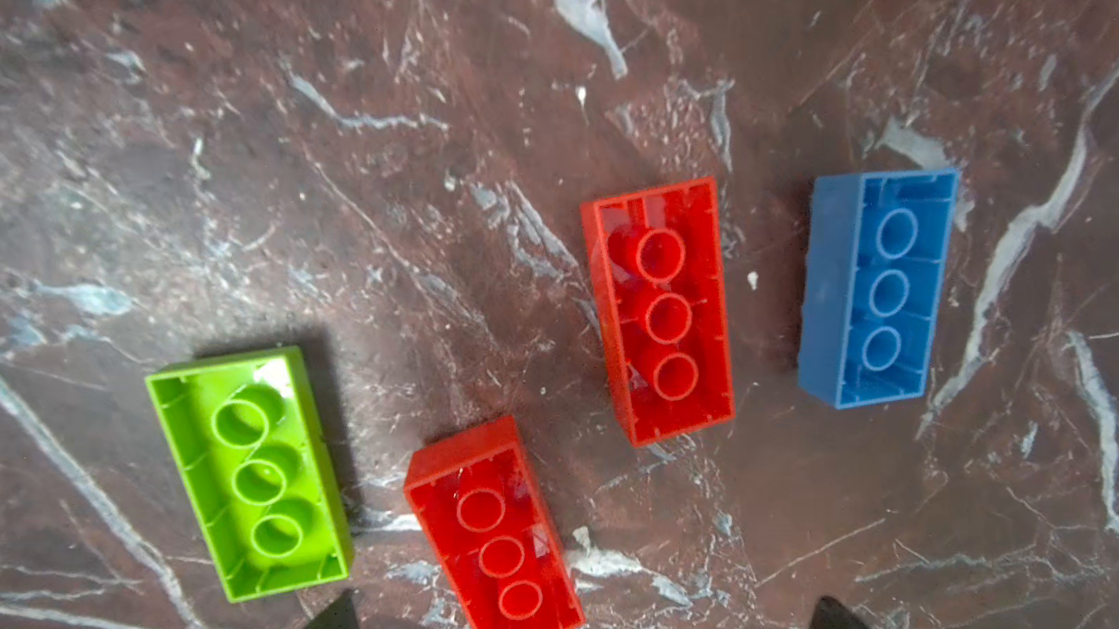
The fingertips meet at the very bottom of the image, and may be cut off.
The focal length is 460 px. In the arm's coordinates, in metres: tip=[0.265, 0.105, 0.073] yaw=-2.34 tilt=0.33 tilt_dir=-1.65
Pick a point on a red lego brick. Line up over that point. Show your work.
Red lego brick: pixel (471, 488)
Going straight down, the gripper lands at: (544, 492)
Offset right in the picture ≈ -0.021 m
Offset up in the picture ≈ 0.007 m
Picture right, in the arm's axes = (cos(yaw), sin(yaw)) = (cos(-2.34), sin(-2.34)) = (-0.696, -0.718)
Picture up, in the arm's axes = (-sin(yaw), cos(yaw)) = (0.718, -0.696)
Move = offset right · picture right + offset up · picture up = -0.021 · (-0.696, -0.718) + 0.007 · (0.718, -0.696) = (0.020, 0.010) m
Goal = tip + move = (0.265, 0.105) + (0.020, 0.010) = (0.285, 0.115) m
Distance to move = √(0.020² + 0.010²) = 0.022 m
Lined up already (within 0.02 m)? 0.022 ≥ 0.02, so no
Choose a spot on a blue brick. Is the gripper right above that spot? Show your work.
Blue brick: pixel (879, 218)
Going straight down, the gripper lands at: (544, 492)
Offset right in the picture ≈ 0.096 m
Offset up in the picture ≈ 0.076 m
Picture right, in the arm's axes = (cos(yaw), sin(yaw)) = (cos(-2.34), sin(-2.34)) = (-0.696, -0.718)
Picture up, in the arm's axes = (-sin(yaw), cos(yaw)) = (0.718, -0.696)
Move = offset right · picture right + offset up · picture up = 0.096 · (-0.696, -0.718) + 0.076 · (0.718, -0.696) = (-0.012, -0.122) m
Goal = tip + move = (0.265, 0.105) + (-0.012, -0.122) = (0.253, -0.017) m
Distance to move = √((-0.012)² + (-0.122)²) = 0.123 m
Lined up (within 0.02 m)? 0.123 ≥ 0.02, so no
